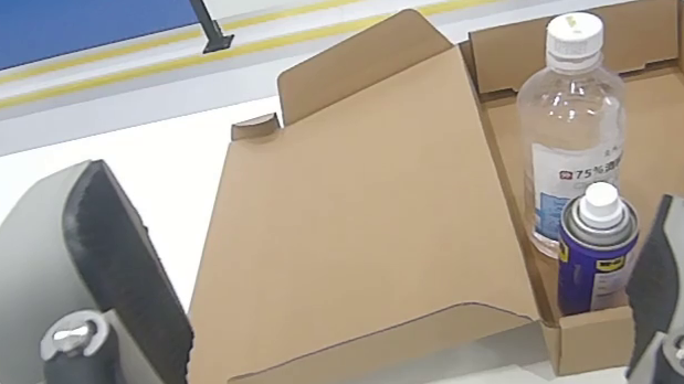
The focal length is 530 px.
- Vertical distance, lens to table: 348 millimetres
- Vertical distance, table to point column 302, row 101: 31 millimetres
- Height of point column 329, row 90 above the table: 38 millimetres
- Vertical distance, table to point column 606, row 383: 0 millimetres
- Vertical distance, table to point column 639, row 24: 49 millimetres
